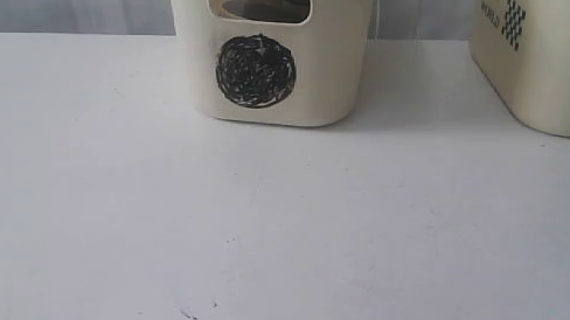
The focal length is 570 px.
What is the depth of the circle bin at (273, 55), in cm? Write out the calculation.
True size ≈ 14.8 cm
Opposite edges: (183, 57), (362, 57)
Apparent size = 362 - 183 = 179 px
Distance = focal length · true size / apparent size = 570 · 14.8 / 179 = 47.1 cm
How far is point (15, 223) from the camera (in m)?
0.395
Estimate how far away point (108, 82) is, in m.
0.576
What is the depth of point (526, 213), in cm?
41.7
